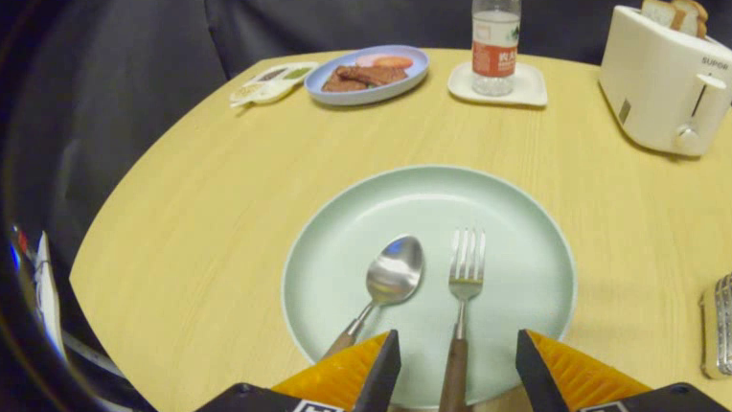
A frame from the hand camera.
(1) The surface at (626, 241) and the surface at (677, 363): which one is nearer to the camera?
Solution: The surface at (677, 363)
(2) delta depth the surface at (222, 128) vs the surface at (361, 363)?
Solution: Around 37.4 cm
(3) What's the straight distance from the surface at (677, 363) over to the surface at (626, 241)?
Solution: Around 13.5 cm
